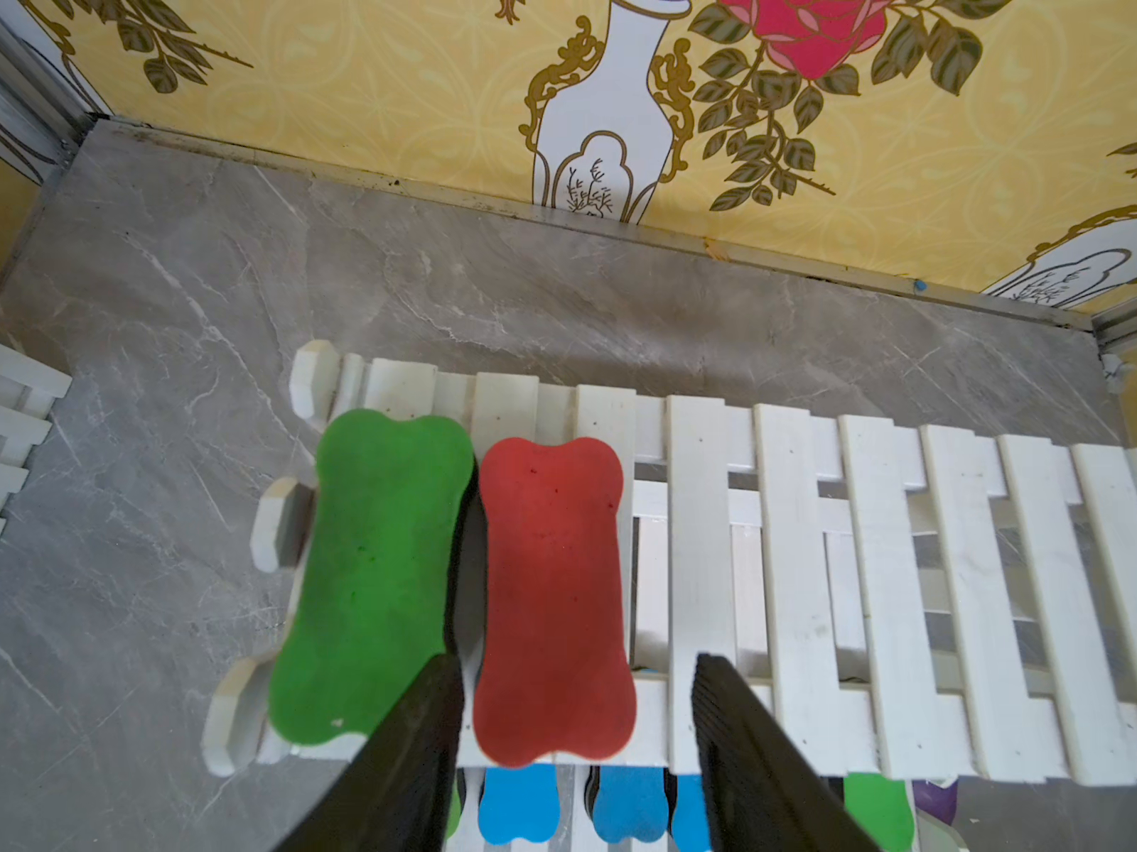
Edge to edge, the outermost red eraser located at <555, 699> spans 3.3 centimeters.
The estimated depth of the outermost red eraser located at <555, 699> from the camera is 11.0 centimeters.
